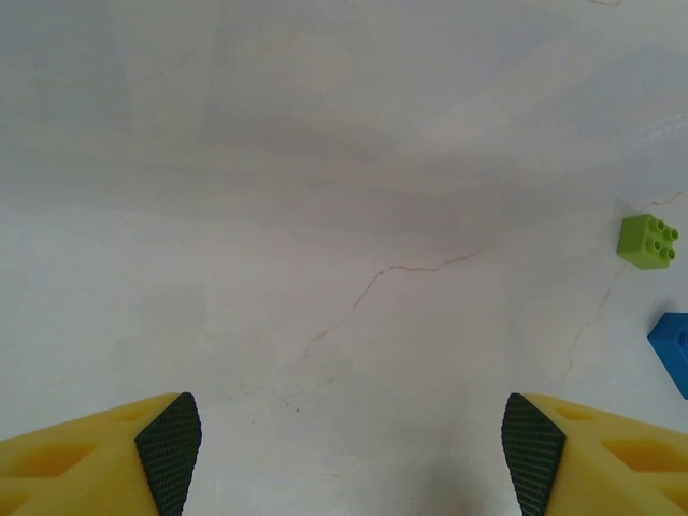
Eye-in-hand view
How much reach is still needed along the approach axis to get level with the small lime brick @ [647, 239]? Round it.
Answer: Something like 21 cm.
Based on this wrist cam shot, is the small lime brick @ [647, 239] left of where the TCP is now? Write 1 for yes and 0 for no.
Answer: 0
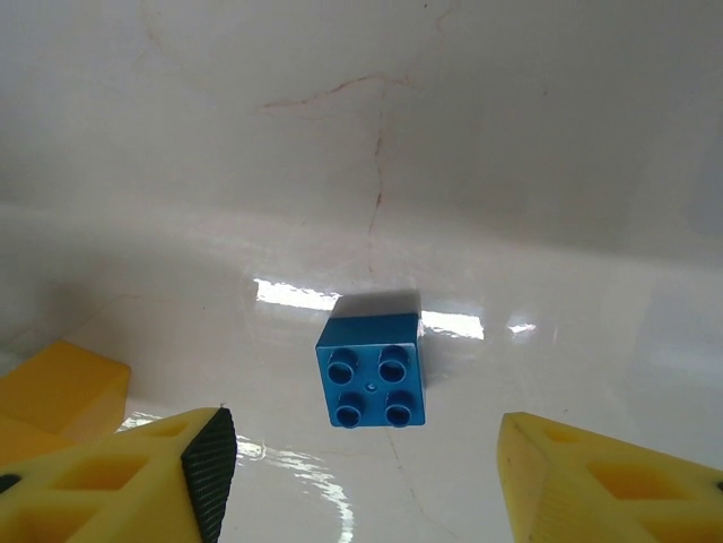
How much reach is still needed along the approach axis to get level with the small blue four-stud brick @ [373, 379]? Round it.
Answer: Something like 4 cm.
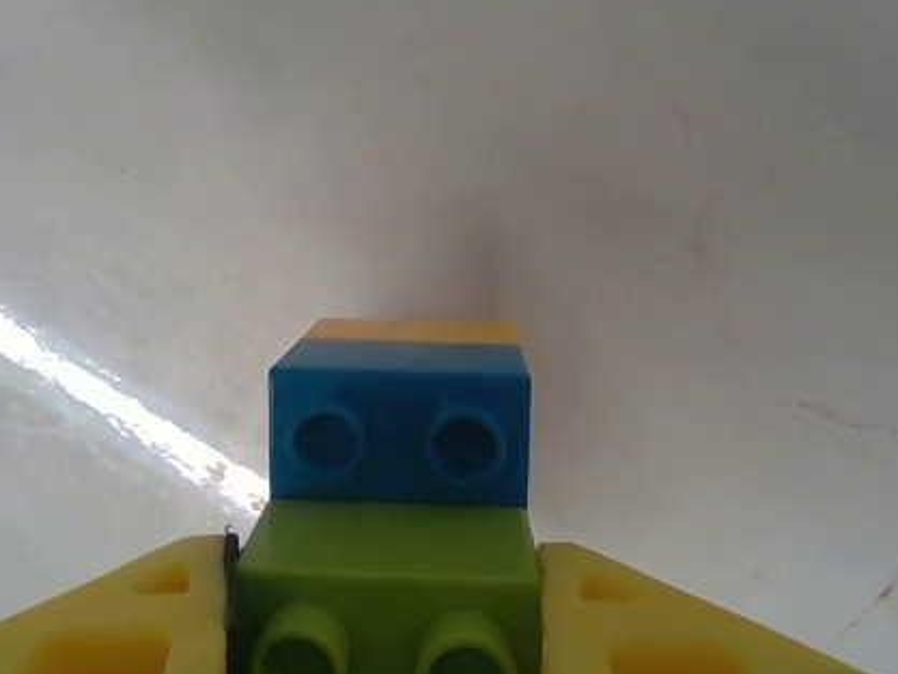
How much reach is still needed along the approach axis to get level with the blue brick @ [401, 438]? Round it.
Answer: Something like 1 cm.
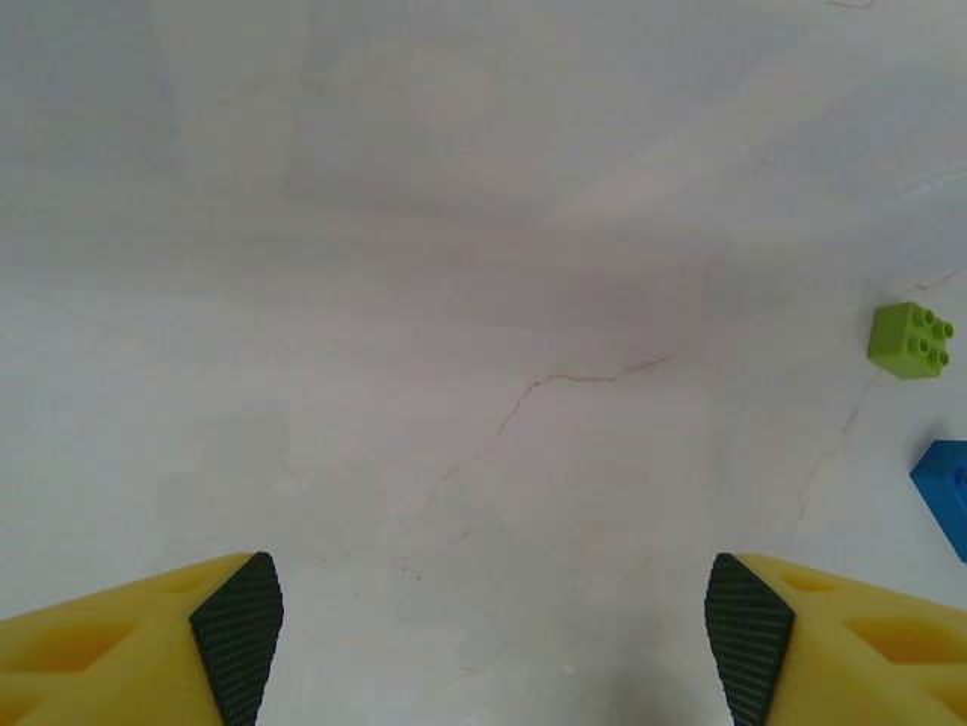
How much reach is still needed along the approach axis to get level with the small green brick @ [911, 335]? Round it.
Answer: Something like 22 cm.
